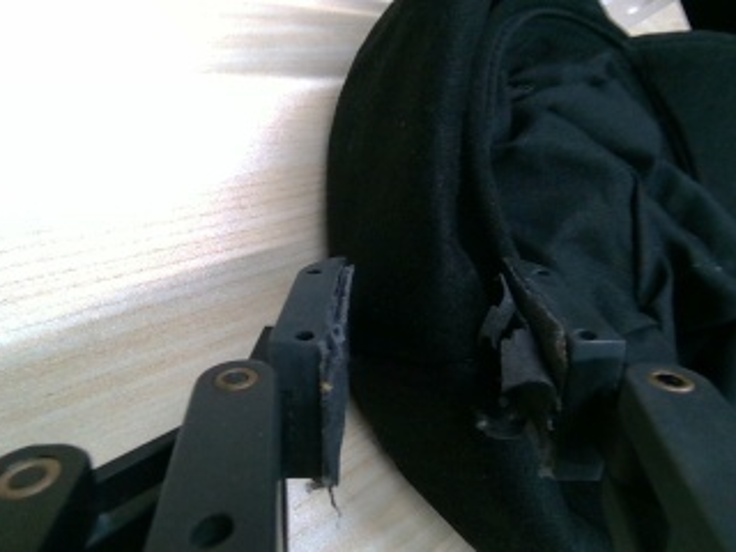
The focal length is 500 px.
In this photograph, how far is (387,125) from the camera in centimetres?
11.5

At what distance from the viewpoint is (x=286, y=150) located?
0.464 ft

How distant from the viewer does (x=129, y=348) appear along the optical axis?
10.4 cm

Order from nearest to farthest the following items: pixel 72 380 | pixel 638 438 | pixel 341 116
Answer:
pixel 638 438
pixel 72 380
pixel 341 116

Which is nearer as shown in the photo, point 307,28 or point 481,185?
point 481,185

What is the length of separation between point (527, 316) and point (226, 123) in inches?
3.60

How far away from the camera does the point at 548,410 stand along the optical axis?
0.246ft

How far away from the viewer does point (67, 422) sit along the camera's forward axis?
9.4 centimetres

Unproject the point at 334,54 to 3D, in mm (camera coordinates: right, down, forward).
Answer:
(-11, -72, 163)

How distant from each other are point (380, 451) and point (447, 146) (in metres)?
0.083

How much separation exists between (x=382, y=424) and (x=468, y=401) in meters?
0.034

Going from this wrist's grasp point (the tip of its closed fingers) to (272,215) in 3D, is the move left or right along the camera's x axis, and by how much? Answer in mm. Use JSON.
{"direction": "left", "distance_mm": 38}

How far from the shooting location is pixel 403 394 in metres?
0.103

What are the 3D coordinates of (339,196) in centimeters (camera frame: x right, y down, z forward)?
(-0.8, -2.2, 13.9)

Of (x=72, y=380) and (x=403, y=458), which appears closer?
(x=72, y=380)

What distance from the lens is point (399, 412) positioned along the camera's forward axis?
0.107 m

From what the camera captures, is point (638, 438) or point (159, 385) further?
point (159, 385)

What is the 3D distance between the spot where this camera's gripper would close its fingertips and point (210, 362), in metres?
0.050

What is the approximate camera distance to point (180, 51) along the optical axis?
0.129 metres

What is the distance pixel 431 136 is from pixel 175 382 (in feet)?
0.244

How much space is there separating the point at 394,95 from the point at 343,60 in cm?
5.9

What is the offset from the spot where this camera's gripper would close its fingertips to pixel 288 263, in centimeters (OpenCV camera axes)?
(-3.4, -1.1, 1.9)

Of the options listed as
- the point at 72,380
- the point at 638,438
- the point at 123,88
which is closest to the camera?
the point at 638,438

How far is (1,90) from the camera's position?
0.333ft

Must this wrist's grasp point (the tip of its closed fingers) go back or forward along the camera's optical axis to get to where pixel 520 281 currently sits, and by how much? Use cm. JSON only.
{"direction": "back", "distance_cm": 2.0}

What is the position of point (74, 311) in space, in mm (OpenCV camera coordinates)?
(-58, 7, 100)

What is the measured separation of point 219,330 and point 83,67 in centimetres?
6.6
